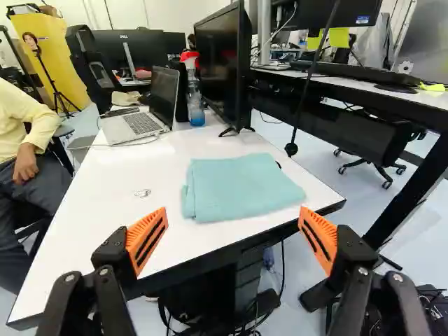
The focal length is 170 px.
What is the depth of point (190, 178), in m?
0.421
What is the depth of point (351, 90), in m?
0.395
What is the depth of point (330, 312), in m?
0.789
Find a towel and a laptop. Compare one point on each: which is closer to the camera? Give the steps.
Towel: at (241, 183), depth ≈ 40.7 cm
Laptop: at (143, 116), depth ≈ 80.7 cm
Compare the depths: 40.7 < 80.7
Closer to the camera: towel
